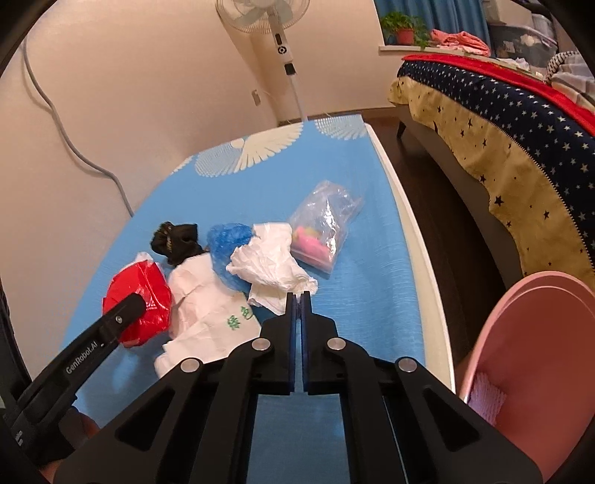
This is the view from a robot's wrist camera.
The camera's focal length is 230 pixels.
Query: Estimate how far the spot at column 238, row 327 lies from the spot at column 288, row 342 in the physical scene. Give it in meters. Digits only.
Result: 0.082
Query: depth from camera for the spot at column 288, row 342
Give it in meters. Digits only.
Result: 0.084
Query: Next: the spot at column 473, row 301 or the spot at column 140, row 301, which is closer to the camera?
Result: spot at column 140, row 301
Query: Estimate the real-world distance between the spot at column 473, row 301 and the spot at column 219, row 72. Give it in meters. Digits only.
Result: 1.147
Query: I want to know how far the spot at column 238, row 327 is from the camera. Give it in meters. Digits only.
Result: 0.153
